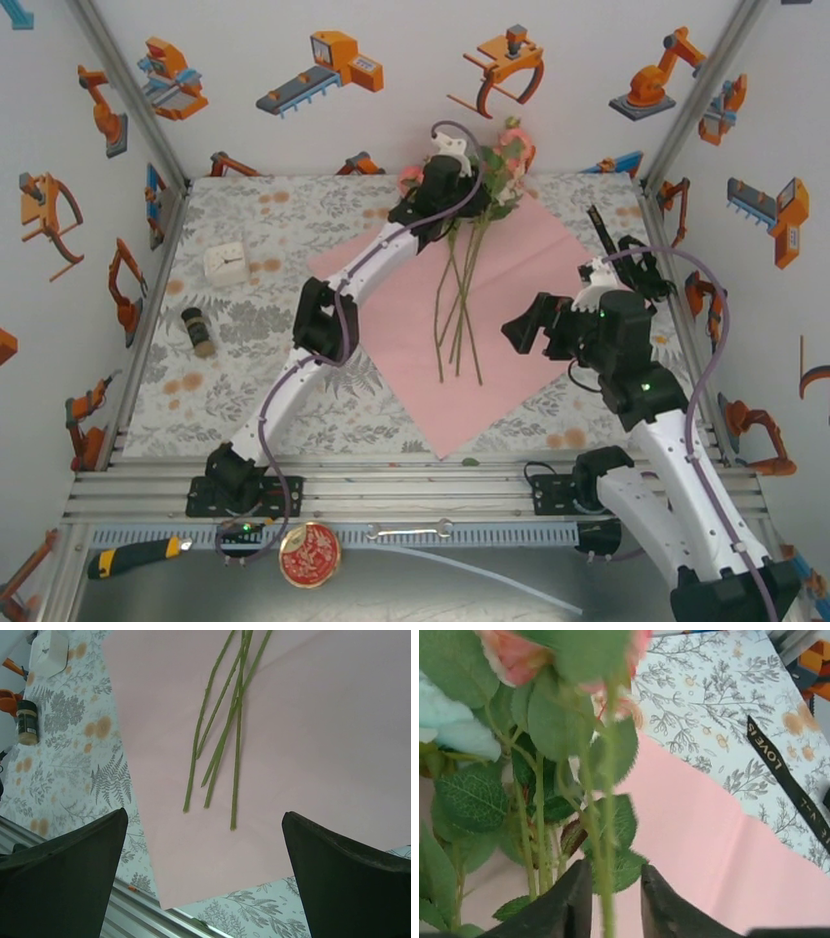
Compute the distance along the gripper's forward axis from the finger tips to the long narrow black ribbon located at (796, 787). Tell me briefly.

Approximately 0.202 meters.

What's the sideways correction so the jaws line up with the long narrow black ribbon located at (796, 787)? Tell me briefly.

0.188 meters right, approximately.

